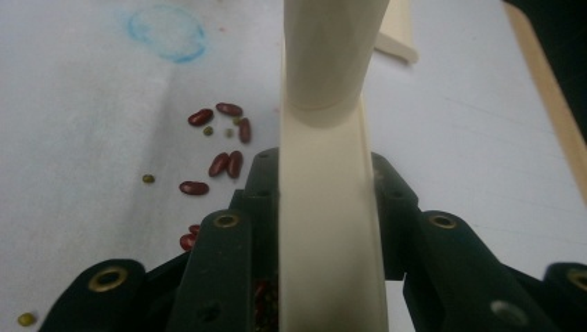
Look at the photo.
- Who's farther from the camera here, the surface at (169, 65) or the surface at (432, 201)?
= surface at (432, 201)
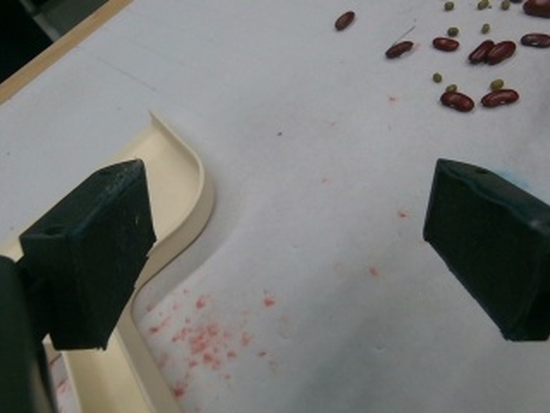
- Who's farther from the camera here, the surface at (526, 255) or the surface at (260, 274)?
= surface at (260, 274)
